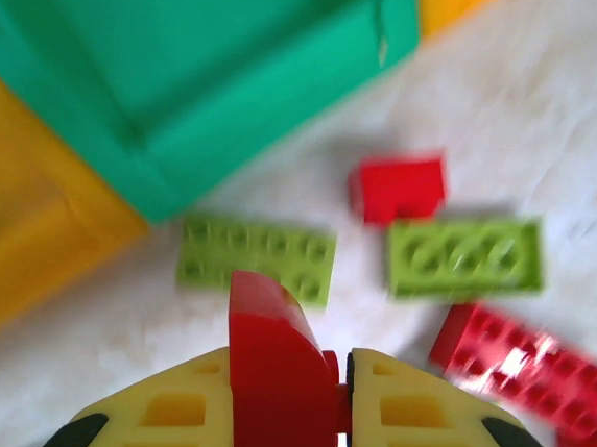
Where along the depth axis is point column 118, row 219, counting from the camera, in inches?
About 5.5 inches
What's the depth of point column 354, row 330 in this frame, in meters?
About 0.179 meters
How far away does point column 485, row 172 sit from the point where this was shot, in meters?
About 0.185 meters
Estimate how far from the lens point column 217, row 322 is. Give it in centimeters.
About 17.7 centimeters
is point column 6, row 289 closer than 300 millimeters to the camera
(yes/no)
Yes
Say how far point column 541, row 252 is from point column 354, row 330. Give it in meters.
About 0.085 meters
